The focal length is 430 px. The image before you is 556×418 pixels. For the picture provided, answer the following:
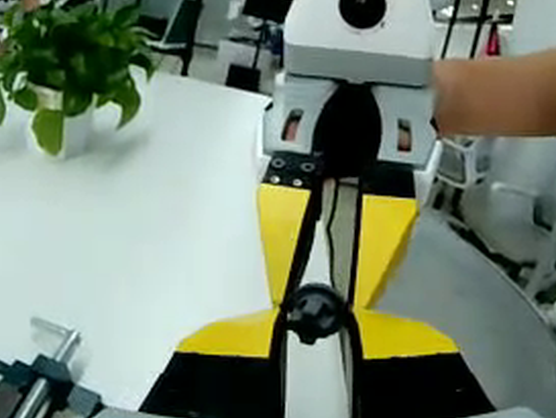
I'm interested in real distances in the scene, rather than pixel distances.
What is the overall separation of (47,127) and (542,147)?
2.365 metres

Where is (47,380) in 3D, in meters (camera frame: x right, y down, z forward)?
(-0.176, 0.139, 0.282)

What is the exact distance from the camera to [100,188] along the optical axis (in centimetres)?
68.4

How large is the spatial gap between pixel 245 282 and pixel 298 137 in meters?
0.389

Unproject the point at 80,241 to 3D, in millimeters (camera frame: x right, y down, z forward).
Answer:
(-259, 52, 529)

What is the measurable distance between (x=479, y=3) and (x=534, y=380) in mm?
5417

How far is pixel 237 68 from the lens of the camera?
4959 millimetres

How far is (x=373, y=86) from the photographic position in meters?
0.216

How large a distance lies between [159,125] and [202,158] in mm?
226

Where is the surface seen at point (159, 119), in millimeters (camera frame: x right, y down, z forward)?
(-330, -240, 1151)

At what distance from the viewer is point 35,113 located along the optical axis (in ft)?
2.182

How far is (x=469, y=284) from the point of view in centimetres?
38.8

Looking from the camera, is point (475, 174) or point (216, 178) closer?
point (216, 178)

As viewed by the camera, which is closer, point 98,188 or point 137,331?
point 137,331

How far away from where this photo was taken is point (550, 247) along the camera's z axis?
1.592 meters

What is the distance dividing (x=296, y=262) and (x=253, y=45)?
210.89 inches

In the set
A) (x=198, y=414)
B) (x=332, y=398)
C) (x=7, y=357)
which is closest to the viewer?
(x=198, y=414)

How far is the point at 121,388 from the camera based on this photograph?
1.127 feet

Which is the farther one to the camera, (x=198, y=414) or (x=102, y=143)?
(x=102, y=143)

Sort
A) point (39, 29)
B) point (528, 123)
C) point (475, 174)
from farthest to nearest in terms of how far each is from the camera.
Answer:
point (475, 174) > point (39, 29) > point (528, 123)

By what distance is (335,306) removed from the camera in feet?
0.424

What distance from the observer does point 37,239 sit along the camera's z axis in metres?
0.500

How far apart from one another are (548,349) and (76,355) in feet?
1.317
